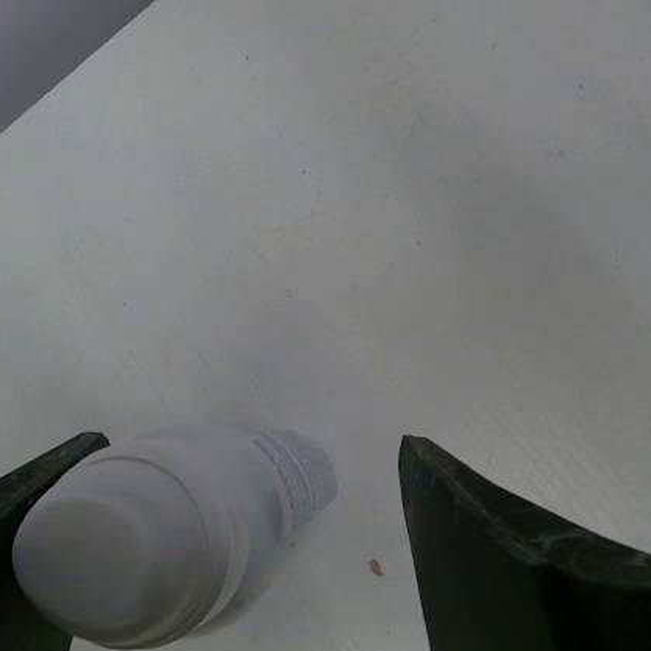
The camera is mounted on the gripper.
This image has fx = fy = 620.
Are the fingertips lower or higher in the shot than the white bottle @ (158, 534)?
In the shot, the fingertips appear higher than the white bottle @ (158, 534).
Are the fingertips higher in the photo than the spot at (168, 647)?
Yes.
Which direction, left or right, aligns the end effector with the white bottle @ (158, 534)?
I'd say left.
